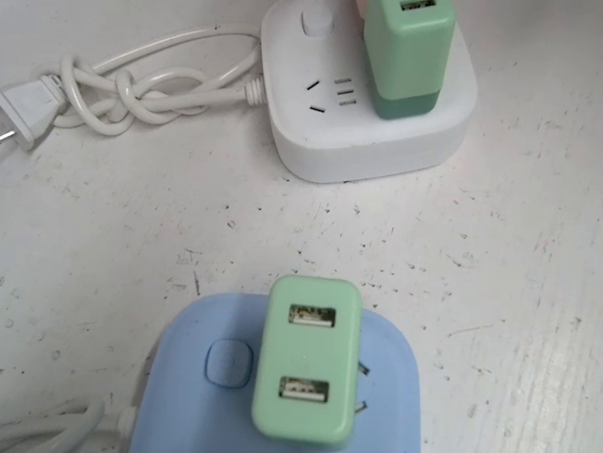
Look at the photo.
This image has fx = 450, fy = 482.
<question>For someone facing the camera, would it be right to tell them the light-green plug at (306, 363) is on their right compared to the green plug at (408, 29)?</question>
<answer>yes</answer>
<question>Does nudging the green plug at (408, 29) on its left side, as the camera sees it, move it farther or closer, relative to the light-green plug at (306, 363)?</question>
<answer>farther</answer>
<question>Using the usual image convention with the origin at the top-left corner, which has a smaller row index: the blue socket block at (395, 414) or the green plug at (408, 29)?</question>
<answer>the green plug</answer>
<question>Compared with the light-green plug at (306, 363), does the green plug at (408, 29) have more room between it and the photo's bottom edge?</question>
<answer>yes</answer>
